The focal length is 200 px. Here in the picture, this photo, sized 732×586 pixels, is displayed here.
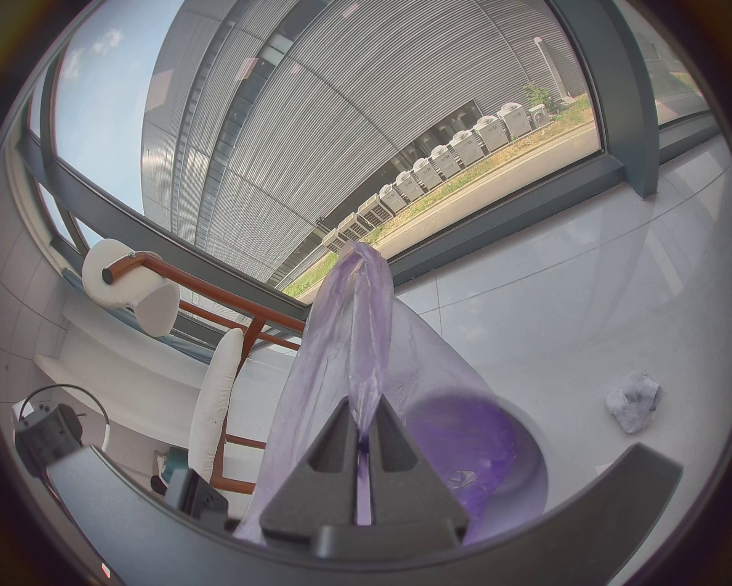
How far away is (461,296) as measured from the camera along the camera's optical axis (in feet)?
1.639

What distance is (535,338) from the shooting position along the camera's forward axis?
12.67 inches

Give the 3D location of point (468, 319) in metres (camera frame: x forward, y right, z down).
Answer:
(0.458, 0.257, 0.065)

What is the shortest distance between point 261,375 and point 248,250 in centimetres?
104.3

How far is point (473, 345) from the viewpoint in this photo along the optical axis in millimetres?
421

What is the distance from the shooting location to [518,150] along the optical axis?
0.348 m

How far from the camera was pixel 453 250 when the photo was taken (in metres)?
0.535

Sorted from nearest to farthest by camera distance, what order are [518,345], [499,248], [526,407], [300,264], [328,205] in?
[526,407], [518,345], [499,248], [328,205], [300,264]

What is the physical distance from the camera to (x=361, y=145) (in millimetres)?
410

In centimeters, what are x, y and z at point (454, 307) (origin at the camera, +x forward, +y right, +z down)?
(50.2, 23.9, 3.8)

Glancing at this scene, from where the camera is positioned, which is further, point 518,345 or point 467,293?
point 467,293

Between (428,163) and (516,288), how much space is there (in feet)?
1.221

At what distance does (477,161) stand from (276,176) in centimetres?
54.3

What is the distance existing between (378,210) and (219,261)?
80.5 cm

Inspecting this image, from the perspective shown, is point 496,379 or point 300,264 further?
point 300,264

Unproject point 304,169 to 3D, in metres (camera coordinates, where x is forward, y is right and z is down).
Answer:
(0.468, -0.165, -0.333)

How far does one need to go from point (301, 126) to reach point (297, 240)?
0.394 metres

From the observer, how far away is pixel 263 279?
920 mm

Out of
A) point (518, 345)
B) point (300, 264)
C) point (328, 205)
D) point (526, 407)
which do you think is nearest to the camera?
point (526, 407)

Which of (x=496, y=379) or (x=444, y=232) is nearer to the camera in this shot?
(x=496, y=379)

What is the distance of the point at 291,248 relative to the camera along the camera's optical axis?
0.731 meters

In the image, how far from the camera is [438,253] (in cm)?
56.0

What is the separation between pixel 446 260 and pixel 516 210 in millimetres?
243
